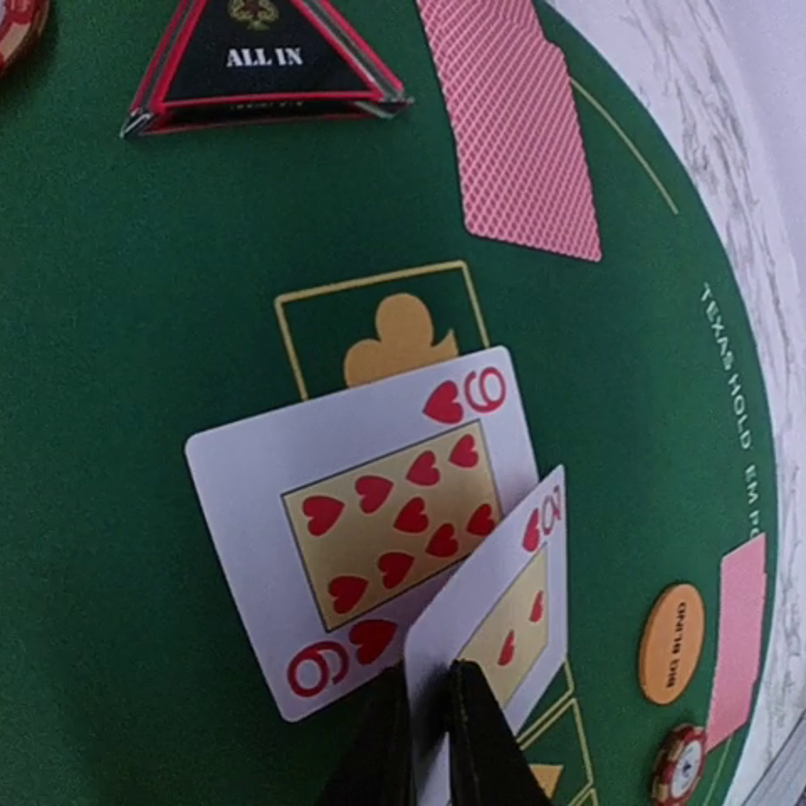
<question>If a strip of tape covers one side edge of the picture far enough to hide the red-backed card at (523, 163) but not the black triangular marker at (234, 59), which edge is it on: left or right?</question>
<answer>right</answer>
<question>If the black triangular marker at (234, 59) is pushed straight away from the red-backed card at (523, 163), which way does the black triangular marker at (234, 59) slide in the image, left or right?</question>
<answer>left</answer>
<question>If a point cloud filter discards everything beyond a cutoff distance, which of the red-backed card at (523, 163) or the black triangular marker at (234, 59) could survive while the other is cut?</question>
<answer>the black triangular marker</answer>
